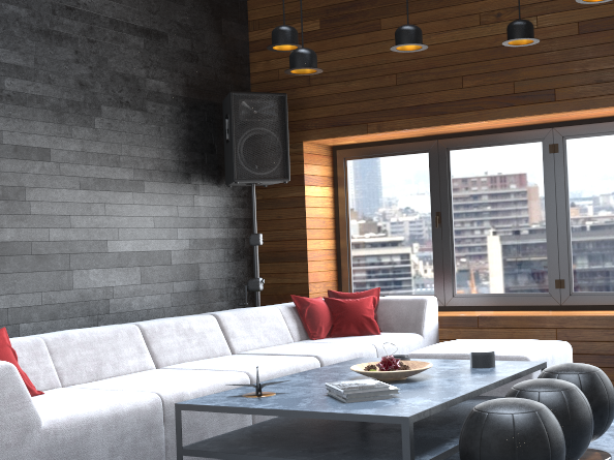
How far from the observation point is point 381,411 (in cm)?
349

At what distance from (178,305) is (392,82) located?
2.35 meters

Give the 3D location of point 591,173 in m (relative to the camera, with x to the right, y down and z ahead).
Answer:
(2.12, -0.42, 6.68)

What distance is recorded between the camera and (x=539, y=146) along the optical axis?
22.6ft

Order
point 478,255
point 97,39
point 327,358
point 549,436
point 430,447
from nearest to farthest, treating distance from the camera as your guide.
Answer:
point 549,436 < point 430,447 < point 327,358 < point 97,39 < point 478,255

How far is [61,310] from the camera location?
236 inches

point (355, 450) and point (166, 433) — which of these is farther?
point (166, 433)

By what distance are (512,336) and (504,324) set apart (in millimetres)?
103

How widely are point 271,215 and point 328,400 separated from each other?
13.0ft

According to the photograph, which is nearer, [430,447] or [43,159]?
[430,447]

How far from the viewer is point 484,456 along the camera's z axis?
3286 millimetres

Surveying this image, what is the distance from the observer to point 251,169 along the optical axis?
7.06m

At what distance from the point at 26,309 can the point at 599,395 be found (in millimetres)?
3461

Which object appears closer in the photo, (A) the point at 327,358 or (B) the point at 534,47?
(A) the point at 327,358

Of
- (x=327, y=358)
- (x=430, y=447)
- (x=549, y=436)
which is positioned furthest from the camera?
(x=327, y=358)

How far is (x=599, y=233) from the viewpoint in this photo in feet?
21.8

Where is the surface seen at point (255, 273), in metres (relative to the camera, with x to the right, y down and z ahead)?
(-0.39, 0.34, 7.20)

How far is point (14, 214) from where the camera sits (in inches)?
225

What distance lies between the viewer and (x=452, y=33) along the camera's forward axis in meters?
6.78

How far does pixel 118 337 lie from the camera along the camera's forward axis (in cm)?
510

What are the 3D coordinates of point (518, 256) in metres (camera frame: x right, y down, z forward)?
(1.63, 0.21, 6.99)

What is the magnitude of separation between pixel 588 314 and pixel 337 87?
2657 millimetres

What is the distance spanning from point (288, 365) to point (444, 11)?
312 cm
